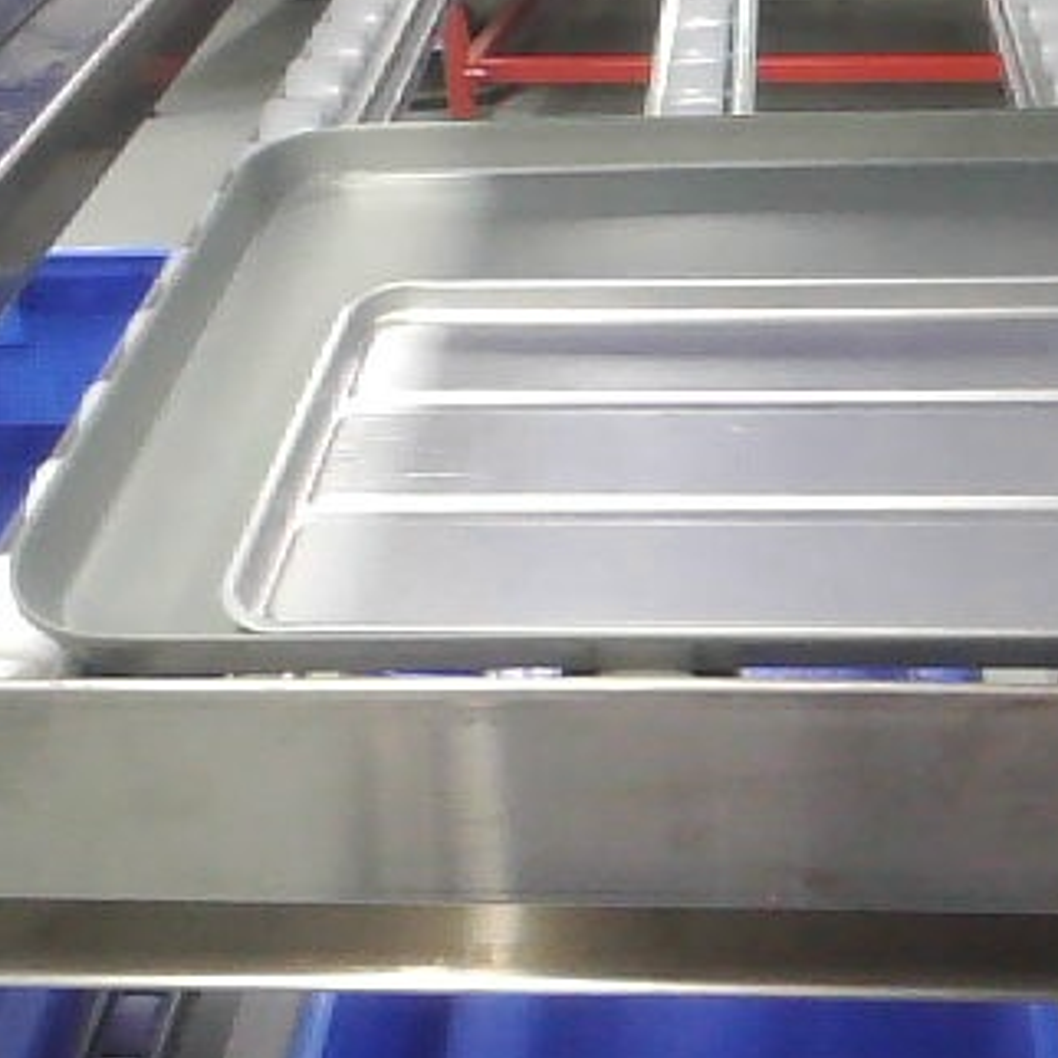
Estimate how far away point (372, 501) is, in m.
0.402
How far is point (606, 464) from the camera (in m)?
0.413
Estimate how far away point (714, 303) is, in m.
0.471
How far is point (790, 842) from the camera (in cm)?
34.4
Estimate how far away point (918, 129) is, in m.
0.549
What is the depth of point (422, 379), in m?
0.445
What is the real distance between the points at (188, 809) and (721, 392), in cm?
17.1
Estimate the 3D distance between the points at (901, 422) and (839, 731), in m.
0.114
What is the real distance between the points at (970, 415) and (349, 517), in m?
0.161
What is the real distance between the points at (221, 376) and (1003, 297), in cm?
22.3
